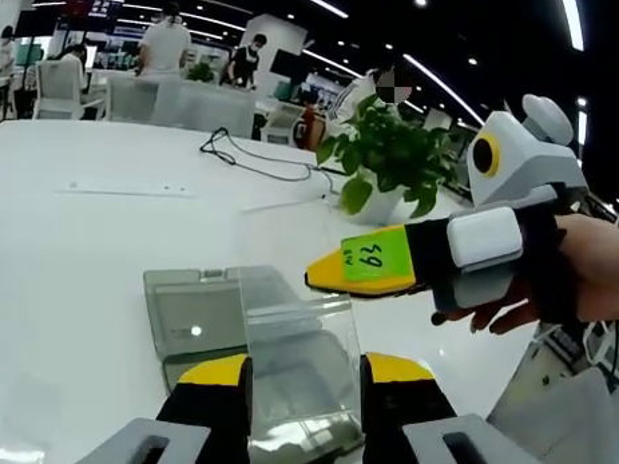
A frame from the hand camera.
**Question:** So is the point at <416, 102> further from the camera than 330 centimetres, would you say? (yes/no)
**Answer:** Yes

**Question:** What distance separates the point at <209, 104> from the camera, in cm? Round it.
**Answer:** 105 centimetres

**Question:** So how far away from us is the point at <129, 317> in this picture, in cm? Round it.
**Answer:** 23 centimetres

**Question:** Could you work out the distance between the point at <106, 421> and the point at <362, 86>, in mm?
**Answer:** 1656 millimetres

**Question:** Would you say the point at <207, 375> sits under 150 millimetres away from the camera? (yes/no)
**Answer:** Yes

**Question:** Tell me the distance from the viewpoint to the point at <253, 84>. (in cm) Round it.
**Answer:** 348 centimetres

